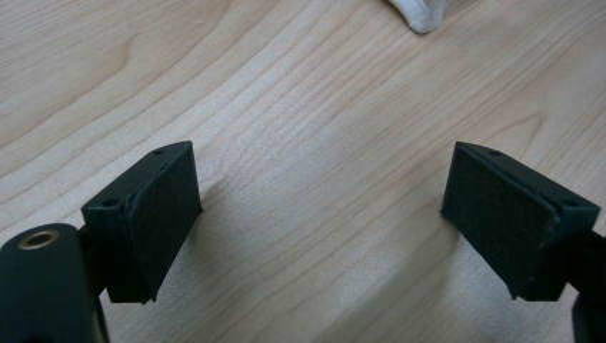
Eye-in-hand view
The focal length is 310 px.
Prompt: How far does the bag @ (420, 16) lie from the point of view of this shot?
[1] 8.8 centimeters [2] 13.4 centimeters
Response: 2

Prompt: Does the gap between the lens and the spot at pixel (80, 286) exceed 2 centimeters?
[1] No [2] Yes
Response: 2

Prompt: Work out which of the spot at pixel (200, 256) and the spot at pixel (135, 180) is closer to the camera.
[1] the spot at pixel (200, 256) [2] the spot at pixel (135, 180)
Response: 2

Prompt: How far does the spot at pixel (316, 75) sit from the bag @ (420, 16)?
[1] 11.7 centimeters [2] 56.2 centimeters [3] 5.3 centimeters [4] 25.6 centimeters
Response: 3

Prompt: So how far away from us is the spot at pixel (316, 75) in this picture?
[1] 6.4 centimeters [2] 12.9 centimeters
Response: 2

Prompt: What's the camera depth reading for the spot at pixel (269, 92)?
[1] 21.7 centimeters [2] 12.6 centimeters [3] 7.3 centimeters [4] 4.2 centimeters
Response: 2

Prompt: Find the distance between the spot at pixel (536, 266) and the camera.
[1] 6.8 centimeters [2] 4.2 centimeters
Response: 1

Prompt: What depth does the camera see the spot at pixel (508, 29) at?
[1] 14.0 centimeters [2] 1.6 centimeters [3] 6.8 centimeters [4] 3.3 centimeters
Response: 1

